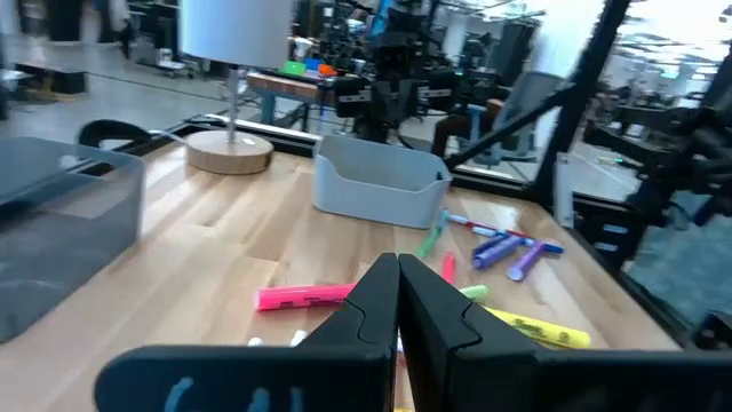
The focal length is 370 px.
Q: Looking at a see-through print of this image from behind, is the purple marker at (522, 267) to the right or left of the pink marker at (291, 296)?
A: Left
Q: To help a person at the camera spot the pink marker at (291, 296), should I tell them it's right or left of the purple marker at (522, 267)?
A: Left
